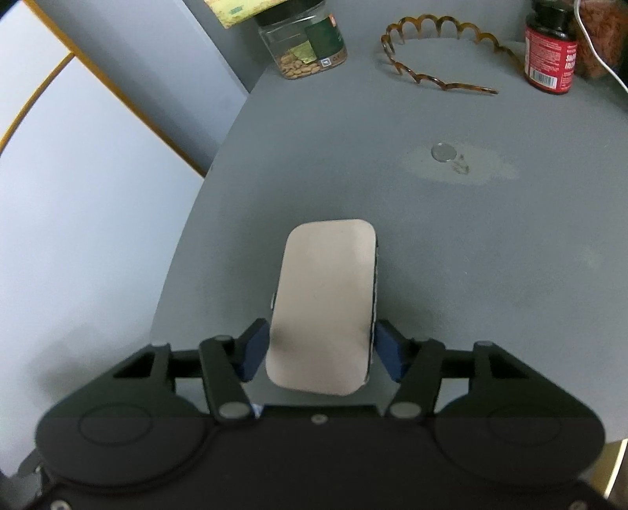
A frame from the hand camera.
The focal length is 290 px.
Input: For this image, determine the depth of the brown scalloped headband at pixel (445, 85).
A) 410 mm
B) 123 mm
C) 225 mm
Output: C
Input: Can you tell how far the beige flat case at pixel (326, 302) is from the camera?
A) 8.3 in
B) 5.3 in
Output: B
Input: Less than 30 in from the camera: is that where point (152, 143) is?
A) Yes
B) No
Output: A
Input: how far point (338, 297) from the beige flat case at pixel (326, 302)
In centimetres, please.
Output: 0.6 cm.
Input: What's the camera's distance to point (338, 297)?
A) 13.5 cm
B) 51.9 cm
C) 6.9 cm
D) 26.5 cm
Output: A
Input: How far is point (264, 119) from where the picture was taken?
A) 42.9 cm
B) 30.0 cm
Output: B
